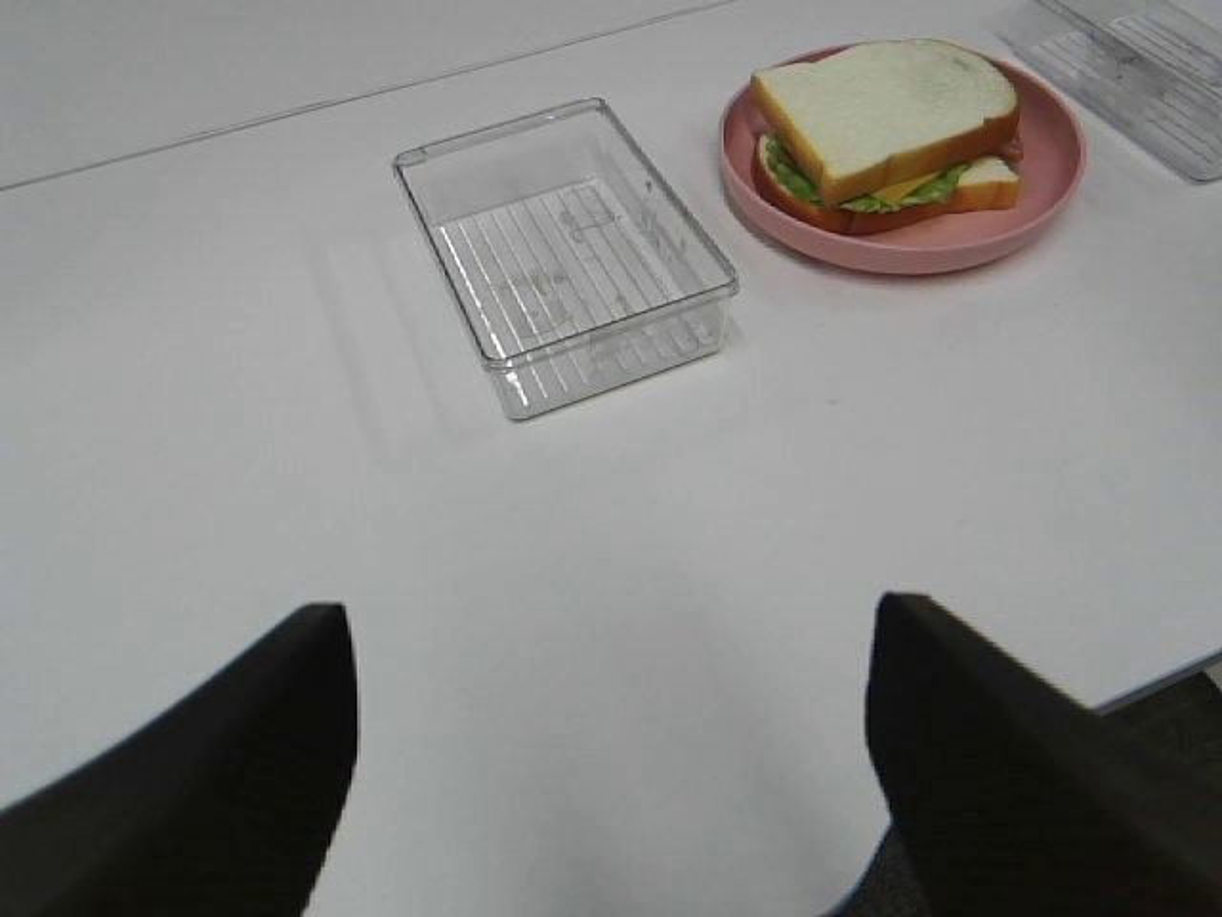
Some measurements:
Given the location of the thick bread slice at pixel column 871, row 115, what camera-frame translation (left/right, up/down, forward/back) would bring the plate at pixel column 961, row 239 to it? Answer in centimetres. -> 5.1 cm to the left, 6.9 cm up, 0.2 cm back.
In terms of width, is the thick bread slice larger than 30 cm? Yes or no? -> No.
